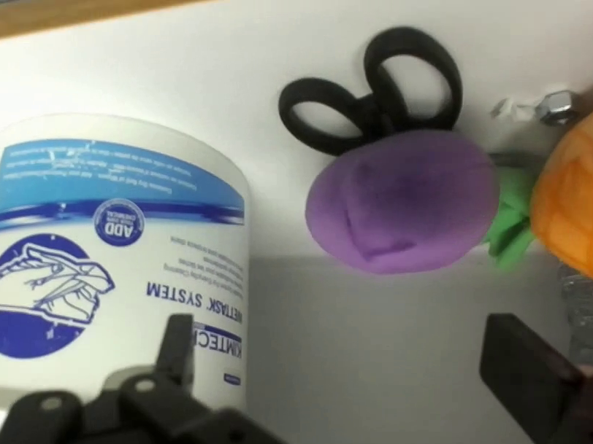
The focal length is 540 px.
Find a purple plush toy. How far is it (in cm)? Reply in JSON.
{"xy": [403, 197], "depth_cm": 21.5}
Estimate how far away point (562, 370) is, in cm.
12.5
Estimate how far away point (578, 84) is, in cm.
21.5
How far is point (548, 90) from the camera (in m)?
0.22
